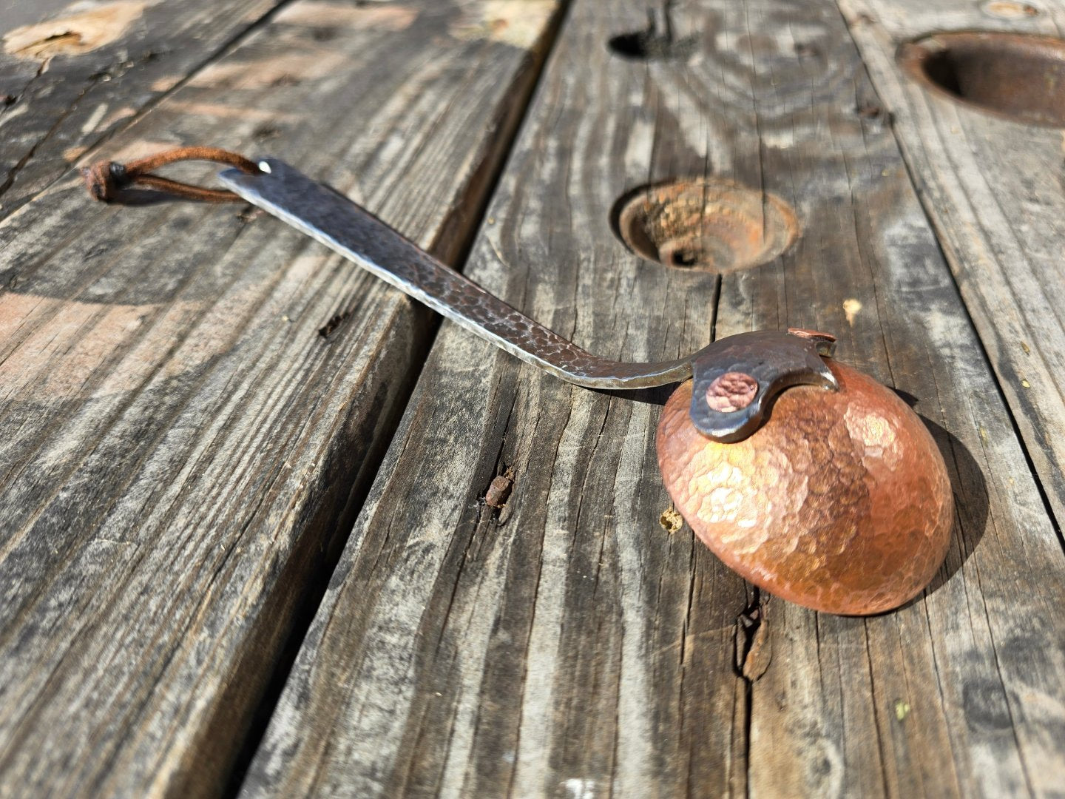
- real length of the copper coffee scoop in inches? Leave out the unit.
= 6.7
- How long is the leather cord loop from one end to the other in inches? Leave out the unit.
= 2.0
- What is the true length of the hammered metal handle at (529, 338), not its size in pixels in inches? Leave out the unit.
= 6.3
- Is the copper coffee scoop nearer the camera than the leather cord loop, or is it the reverse?
= copper coffee scoop
- Which is nearer in depth, the hammered metal handle at (529, 338) or the recessed screw hole at (705, 225)?
= hammered metal handle
- What's your best estimate of how long the recessed screw hole at (705, 225) is in inches? Leave out the unit.
= 2.3
